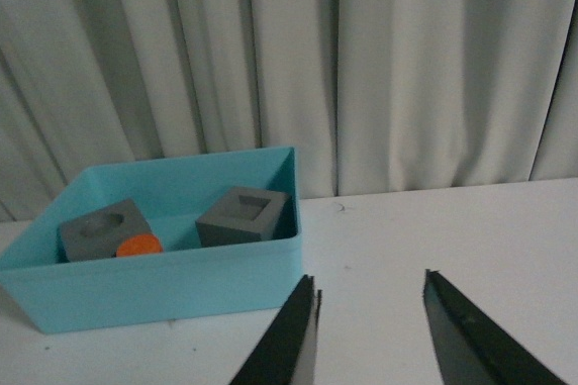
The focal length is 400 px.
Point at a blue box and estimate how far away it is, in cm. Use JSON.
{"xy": [191, 280], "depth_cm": 42.5}
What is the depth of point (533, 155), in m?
0.64
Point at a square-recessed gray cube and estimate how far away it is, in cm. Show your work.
Location: (245, 216)
Endpoints: (197, 219), (281, 210)
Apparent span = √((281 − 197)² + (219 − 210)²) = 84 px
Actual span ≈ 10.1 cm
Depth = focal length × actual span ÷ apparent span = 400 × 10.1 ÷ 84 = 48.1 cm
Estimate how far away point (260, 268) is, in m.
0.42
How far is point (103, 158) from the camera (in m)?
0.61
